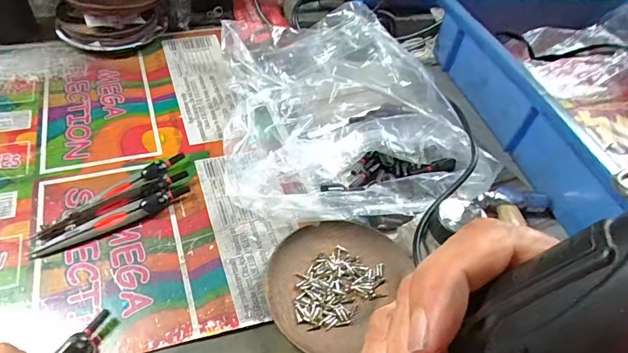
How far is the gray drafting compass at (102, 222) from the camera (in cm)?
33.0
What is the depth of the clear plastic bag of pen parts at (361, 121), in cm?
41.9
